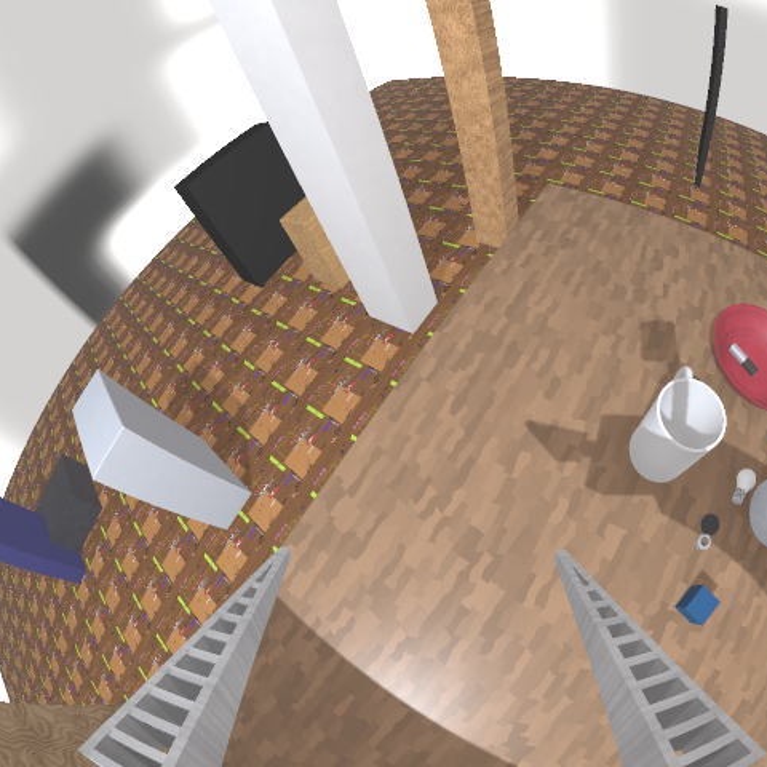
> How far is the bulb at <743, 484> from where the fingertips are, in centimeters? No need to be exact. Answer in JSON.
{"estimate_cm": 39}
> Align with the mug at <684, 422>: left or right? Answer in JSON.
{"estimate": "right"}
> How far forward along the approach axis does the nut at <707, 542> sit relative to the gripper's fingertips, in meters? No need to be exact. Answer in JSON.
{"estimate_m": 0.13}
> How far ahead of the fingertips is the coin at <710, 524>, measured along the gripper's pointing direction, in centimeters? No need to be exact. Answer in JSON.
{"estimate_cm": 14}
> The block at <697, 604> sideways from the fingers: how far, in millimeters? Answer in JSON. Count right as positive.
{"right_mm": 261}
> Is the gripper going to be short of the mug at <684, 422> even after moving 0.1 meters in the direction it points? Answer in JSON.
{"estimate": true}
